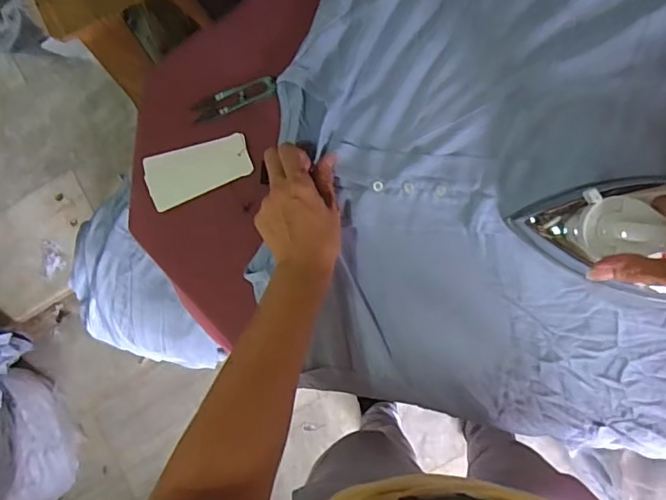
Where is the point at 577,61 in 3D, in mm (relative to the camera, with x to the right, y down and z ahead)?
(239, -185, 504)

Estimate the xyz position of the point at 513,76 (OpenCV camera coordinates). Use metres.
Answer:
(0.180, -0.173, 0.513)

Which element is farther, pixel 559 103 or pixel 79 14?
pixel 79 14

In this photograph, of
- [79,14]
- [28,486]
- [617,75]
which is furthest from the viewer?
[28,486]

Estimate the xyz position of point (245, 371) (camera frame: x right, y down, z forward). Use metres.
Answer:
(-0.068, 0.094, 0.400)

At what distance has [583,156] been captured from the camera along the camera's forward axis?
51.0 cm

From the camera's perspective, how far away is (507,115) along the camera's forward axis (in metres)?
0.516

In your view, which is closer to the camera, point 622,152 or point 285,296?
point 285,296

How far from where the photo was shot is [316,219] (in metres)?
0.483

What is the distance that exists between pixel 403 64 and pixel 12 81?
1447 mm

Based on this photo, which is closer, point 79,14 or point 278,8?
point 278,8

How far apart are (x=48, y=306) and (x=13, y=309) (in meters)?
0.087

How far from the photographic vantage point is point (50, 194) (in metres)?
1.468

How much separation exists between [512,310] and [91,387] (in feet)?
4.255

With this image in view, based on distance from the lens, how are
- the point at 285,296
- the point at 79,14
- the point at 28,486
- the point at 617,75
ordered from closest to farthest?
1. the point at 285,296
2. the point at 617,75
3. the point at 79,14
4. the point at 28,486

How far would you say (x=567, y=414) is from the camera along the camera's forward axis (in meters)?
0.511

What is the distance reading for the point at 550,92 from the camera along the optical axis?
1.674ft

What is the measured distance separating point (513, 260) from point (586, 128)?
148mm

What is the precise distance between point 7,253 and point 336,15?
4.383 ft

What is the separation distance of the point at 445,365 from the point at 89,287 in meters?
0.645

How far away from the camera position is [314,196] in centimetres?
48.8

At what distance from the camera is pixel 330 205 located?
0.507 m

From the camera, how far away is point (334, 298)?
1.761 feet
